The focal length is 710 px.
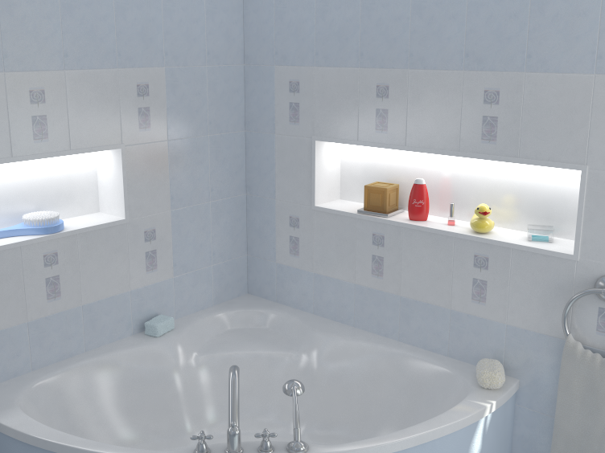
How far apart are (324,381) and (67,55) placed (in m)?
1.79

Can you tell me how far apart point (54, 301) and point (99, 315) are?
244 millimetres

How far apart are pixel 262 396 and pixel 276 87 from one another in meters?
1.48

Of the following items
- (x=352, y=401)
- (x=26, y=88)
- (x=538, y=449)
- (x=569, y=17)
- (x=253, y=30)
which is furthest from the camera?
(x=253, y=30)

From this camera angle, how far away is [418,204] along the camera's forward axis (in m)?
3.13

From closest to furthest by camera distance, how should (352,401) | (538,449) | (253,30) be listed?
(538,449)
(352,401)
(253,30)

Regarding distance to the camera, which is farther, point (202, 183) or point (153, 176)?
point (202, 183)

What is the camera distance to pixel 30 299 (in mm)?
2889

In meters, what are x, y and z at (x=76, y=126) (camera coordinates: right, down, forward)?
(-0.93, -0.41, 2.92)

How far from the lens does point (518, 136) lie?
8.89ft

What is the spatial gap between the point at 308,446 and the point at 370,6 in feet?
5.93

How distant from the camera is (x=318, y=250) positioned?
3481 mm

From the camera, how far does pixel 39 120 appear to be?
9.14ft

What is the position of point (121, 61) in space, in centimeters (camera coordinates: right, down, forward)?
(-77, -71, 303)

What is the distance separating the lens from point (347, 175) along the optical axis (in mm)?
3523

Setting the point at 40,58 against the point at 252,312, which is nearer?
the point at 40,58

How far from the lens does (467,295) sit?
2989 millimetres

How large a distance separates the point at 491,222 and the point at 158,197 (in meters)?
1.50

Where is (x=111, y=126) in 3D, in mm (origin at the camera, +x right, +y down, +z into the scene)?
(-820, -430, 3042)

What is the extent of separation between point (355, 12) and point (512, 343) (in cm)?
154

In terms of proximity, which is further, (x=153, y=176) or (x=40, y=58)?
(x=153, y=176)

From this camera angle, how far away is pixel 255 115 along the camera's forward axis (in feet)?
11.8

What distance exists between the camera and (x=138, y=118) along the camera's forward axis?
10.3 feet
